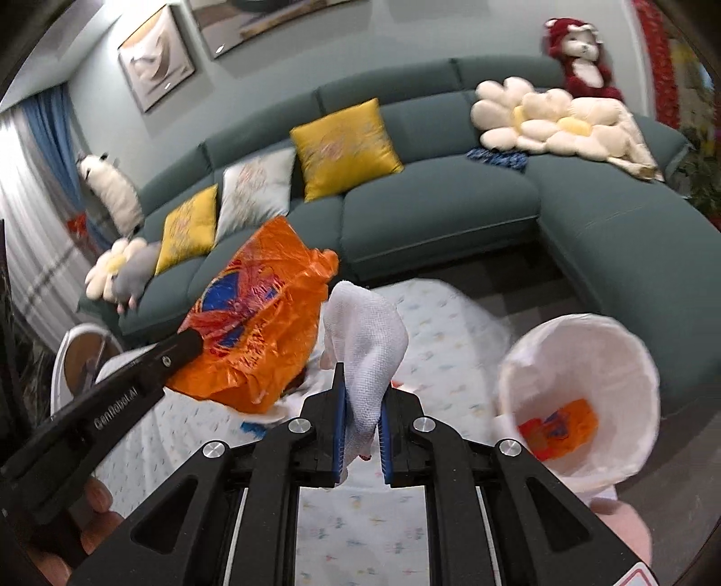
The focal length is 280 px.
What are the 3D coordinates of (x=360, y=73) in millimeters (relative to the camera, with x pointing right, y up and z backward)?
(-8, 1164, -1063)

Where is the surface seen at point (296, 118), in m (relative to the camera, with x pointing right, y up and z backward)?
(-0.336, 0.948, -1.181)

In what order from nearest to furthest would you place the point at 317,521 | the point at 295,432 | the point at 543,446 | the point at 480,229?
the point at 295,432 < the point at 317,521 < the point at 543,446 < the point at 480,229

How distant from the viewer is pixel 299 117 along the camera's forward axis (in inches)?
46.41

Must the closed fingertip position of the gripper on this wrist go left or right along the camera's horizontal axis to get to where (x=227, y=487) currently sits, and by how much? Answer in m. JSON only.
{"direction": "left", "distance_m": 0.037}

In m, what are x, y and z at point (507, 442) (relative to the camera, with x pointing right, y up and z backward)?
(0.041, -0.040, -0.065)

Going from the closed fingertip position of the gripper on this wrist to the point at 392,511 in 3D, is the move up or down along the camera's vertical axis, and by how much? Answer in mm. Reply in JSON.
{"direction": "down", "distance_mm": 212}

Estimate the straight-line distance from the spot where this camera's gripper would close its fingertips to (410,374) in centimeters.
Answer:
28.7

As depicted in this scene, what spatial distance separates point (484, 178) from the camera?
2.786 feet

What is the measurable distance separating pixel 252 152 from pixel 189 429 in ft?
4.511

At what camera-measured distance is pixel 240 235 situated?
113.8 centimetres

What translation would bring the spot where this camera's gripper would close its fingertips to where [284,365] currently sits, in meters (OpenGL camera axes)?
(-0.051, -0.003, -0.042)

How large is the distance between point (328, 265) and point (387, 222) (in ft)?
2.348

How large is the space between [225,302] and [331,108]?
138.5 centimetres

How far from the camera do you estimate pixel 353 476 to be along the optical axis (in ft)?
1.025

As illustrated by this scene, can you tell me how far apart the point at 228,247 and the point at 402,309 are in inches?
36.72

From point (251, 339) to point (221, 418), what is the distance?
382mm

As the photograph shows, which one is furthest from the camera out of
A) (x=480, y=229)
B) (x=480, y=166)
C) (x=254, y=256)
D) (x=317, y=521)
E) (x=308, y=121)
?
(x=308, y=121)

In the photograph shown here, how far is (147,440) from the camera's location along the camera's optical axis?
17.02 inches

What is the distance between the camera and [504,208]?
0.786 metres

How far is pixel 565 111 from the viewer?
81.6 centimetres

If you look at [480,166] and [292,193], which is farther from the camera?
[292,193]

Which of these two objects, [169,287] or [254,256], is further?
[169,287]

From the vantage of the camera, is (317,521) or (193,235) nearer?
(317,521)

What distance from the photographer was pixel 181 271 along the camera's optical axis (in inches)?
45.41

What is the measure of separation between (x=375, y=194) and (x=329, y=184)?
0.258 metres

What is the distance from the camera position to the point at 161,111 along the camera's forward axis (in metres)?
1.114
